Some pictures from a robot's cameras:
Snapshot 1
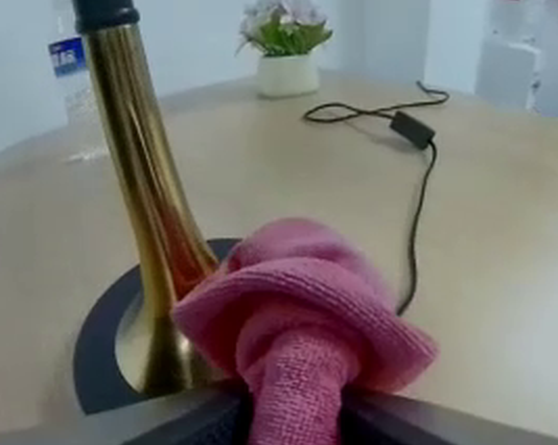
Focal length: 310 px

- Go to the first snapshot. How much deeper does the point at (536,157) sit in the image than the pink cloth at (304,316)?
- 24.0 cm.
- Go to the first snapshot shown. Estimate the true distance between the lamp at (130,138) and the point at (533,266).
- 25.8 cm.
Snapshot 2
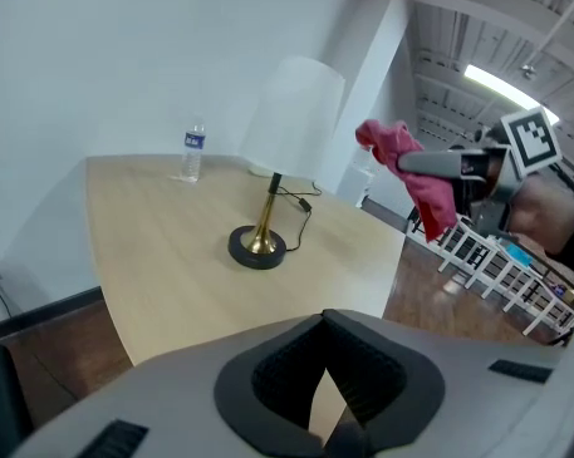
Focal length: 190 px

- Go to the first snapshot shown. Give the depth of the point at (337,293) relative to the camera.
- 9.6 cm.
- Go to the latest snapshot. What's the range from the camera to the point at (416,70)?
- 215.9 cm.
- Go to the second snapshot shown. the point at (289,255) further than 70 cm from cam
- No.
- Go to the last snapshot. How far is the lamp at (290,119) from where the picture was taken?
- 24.9 cm.
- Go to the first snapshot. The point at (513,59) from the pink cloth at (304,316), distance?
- 178.5 cm.
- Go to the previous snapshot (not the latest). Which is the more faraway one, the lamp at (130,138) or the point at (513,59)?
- The point at (513,59).
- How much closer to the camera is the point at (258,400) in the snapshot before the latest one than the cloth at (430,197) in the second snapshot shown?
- 8.6 cm.
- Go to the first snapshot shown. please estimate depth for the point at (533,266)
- 19.0 cm.
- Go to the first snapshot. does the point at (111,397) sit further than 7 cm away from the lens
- Yes.
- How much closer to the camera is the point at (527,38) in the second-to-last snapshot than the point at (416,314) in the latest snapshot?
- 33.2 cm.
